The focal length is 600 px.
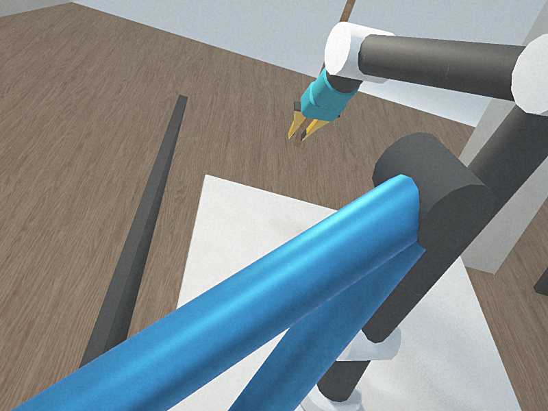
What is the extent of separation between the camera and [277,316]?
440mm

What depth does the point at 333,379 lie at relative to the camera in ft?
3.039

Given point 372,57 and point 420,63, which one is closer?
point 420,63

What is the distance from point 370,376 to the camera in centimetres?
106.6

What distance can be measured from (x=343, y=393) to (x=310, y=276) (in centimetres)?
54.8

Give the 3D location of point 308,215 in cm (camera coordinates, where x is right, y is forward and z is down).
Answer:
(8.3, 143.5, 2.4)

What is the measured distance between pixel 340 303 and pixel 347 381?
0.402 m

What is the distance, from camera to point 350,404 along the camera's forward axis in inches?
37.48

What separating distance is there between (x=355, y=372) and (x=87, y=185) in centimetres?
217.3

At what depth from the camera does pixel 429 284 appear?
77.8 cm

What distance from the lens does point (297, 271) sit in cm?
45.1

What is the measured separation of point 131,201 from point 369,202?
2.435 m

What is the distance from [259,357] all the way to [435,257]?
1.340ft

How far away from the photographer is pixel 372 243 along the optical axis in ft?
1.561

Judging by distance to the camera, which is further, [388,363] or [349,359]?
[388,363]

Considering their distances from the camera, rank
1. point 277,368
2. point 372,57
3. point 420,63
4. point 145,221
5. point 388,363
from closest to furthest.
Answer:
point 277,368 < point 420,63 < point 372,57 < point 145,221 < point 388,363

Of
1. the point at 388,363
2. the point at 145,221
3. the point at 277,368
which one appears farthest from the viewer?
the point at 388,363

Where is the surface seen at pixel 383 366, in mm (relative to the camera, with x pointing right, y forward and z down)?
(200, 1095, 295)

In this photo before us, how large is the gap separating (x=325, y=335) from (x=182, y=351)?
8.05 inches

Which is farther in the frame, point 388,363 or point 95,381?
point 388,363

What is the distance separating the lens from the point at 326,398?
0.947m

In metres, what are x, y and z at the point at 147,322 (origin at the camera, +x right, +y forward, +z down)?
(-0.473, 2.241, 0.437)

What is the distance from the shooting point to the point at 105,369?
400mm
